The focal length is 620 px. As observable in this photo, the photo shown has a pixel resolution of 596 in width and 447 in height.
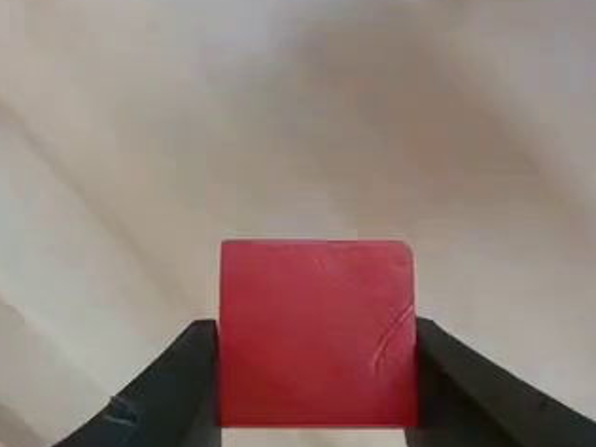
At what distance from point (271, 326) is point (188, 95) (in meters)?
0.067

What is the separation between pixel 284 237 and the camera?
0.146m

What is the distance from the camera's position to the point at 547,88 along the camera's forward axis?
12.7 cm

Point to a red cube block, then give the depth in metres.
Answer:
(316, 332), 0.092 metres

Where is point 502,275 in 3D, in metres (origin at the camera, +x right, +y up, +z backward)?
(0.046, -0.012, -0.142)

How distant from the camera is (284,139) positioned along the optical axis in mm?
138

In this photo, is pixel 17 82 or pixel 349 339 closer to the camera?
pixel 349 339

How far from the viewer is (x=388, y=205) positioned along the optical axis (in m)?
0.140

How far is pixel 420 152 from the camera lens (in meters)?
0.135

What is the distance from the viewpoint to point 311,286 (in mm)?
94

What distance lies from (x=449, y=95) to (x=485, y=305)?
50 mm

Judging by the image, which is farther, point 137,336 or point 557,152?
point 137,336

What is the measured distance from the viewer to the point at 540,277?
141 millimetres

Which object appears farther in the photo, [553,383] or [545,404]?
[553,383]

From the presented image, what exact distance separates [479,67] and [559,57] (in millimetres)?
15

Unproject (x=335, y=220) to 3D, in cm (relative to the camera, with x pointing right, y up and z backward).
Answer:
(0.9, 0.1, -14.3)

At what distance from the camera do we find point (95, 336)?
0.537ft

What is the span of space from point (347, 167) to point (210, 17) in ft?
0.142
